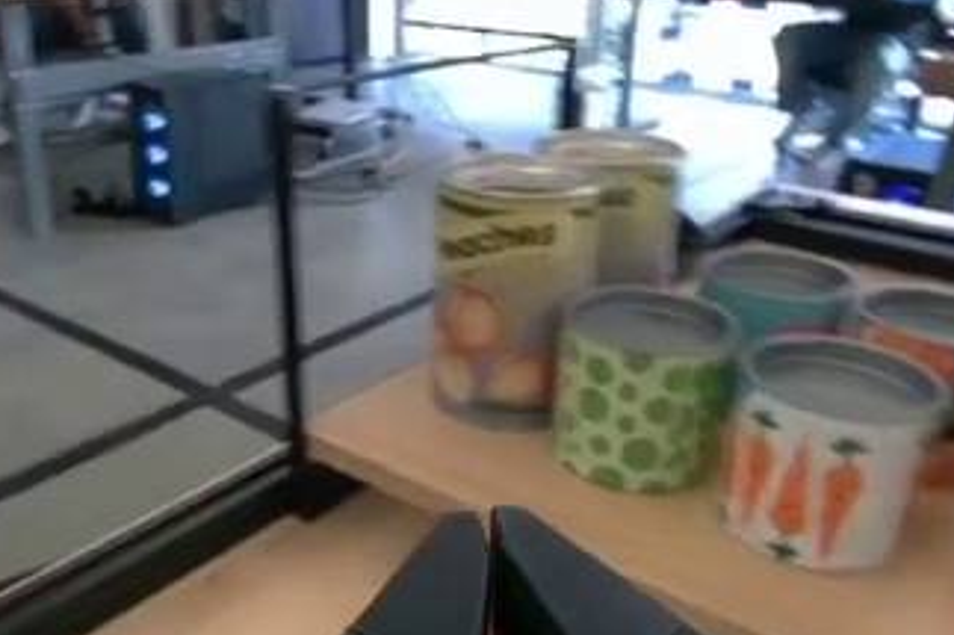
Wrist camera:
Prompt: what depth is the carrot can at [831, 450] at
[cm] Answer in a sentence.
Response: The z-distance from the camera to the carrot can at [831, 450] is 29.6 centimetres.

